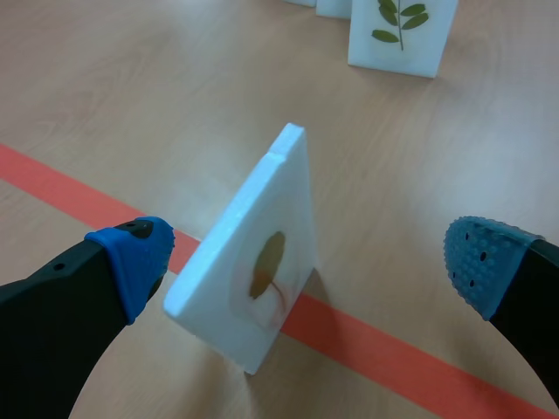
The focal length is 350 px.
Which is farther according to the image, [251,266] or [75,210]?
[75,210]

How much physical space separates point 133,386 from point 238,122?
157 mm

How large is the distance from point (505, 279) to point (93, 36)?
0.342m

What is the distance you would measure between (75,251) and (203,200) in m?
0.108

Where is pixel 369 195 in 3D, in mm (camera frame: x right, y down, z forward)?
(47, -11, 184)

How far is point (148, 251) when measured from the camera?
98mm

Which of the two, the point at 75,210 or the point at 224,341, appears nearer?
the point at 224,341

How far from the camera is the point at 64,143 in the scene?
0.718 feet

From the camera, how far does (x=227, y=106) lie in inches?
9.04

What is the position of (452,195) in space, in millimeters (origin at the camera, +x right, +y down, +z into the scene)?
(90, -11, 181)

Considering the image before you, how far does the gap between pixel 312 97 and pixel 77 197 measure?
0.517 feet

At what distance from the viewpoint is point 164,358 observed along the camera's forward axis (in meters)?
0.144

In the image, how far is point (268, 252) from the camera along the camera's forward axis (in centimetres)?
10.3

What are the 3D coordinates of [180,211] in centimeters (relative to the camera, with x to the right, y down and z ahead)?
(-5.5, -0.3, 18.5)

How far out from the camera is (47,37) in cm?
29.1

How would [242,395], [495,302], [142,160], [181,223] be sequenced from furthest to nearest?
[142,160], [181,223], [242,395], [495,302]

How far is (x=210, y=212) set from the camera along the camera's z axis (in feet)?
0.601

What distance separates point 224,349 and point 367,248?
0.093m

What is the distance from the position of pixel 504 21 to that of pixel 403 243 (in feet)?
0.749

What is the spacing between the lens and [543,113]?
211 millimetres

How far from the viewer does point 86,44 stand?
0.923ft

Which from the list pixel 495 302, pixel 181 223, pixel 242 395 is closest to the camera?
pixel 495 302

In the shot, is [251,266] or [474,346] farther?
[474,346]
